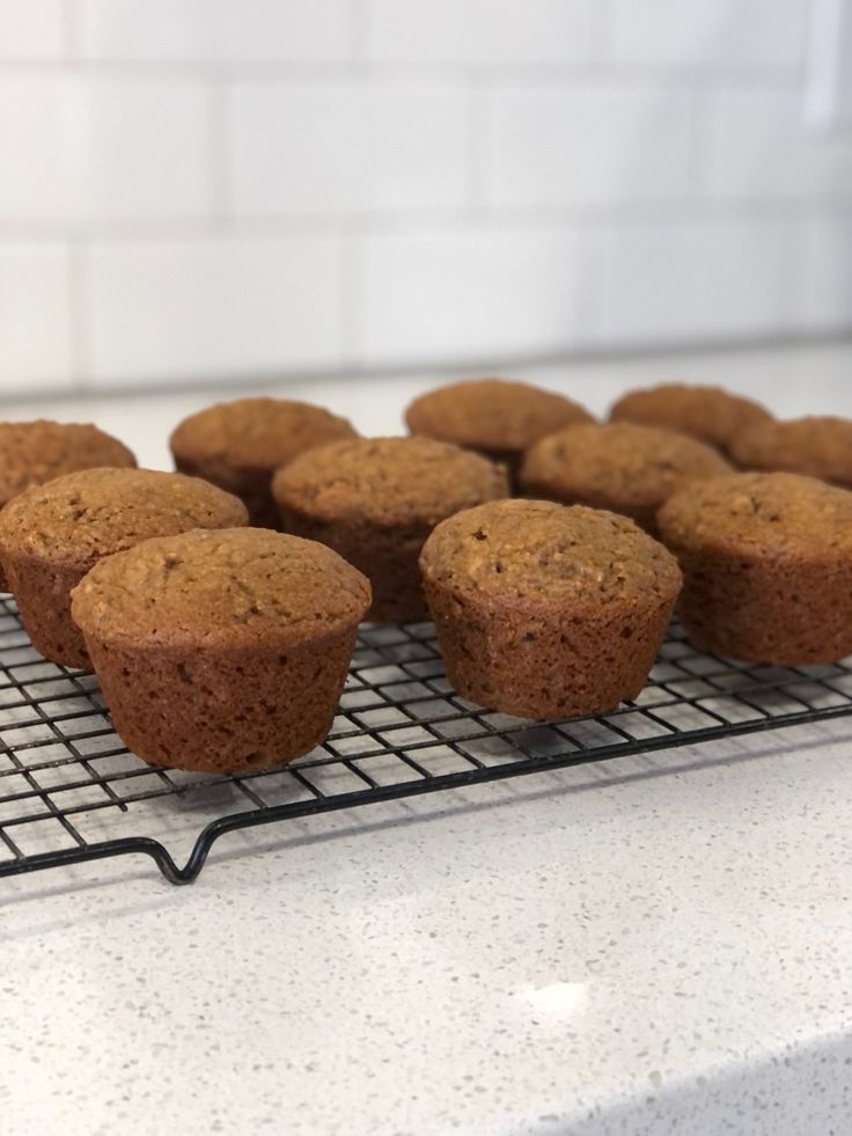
the muffin seen at x=222, y=646 depth estimate: 54.8 centimeters.
estimated depth of the muffin top seen at x=220, y=591: 55.4 centimeters.
depth reading for the surface at x=116, y=534: 60.4 centimeters.
